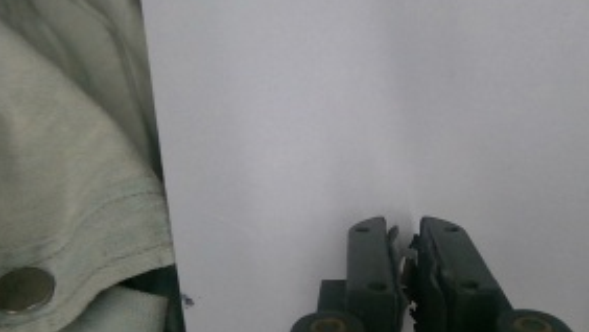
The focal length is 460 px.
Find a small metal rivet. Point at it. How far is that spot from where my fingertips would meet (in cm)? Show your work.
Where the fingertips would meet: pixel (400, 251), depth ≈ 11.2 cm
Small metal rivet: pixel (21, 291), depth ≈ 13.2 cm
Forward = object depth − fingertip depth = 13.2 − 11.2 = 2.0 cm
Right of the fingertips ≈ -10.9 cm
Down from the fingertips ≈ 1.3 cm
Total distance = √(forward² + right² + down²) = √(2.0² + (-10.9)² + 1.3²) = 11.2 cm
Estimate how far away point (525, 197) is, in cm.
11.3
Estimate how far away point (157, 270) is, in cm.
13.5
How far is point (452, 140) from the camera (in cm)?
11.3
